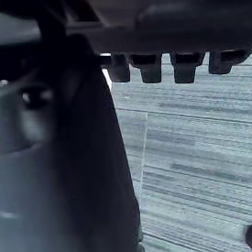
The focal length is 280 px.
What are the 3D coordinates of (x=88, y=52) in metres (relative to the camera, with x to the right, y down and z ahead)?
(-0.008, -0.016, 0.063)

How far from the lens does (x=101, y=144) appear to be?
66 mm

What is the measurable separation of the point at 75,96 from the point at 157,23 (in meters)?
0.023

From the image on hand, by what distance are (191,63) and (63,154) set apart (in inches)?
2.66

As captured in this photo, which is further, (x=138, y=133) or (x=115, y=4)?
(x=138, y=133)

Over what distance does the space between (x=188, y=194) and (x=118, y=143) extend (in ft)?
1.977

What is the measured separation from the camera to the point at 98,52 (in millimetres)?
69

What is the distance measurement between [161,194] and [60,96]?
2.133 ft

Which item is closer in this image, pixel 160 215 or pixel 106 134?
pixel 106 134

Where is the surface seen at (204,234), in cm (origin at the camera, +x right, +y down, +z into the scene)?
(18.2, 24.9, 62.2)

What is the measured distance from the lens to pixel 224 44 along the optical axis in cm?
6.8

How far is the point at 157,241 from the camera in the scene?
0.687 metres

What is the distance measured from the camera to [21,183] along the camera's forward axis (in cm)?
5.6

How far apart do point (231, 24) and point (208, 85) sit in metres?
0.545

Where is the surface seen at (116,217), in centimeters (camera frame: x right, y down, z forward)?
(-0.2, 2.3, 7.1)

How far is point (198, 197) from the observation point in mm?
624

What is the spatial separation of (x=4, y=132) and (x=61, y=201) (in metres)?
0.018

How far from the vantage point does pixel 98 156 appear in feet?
0.214

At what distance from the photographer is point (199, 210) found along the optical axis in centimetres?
62.5

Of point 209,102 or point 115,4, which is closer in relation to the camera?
point 115,4

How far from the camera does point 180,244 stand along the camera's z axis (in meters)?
0.653
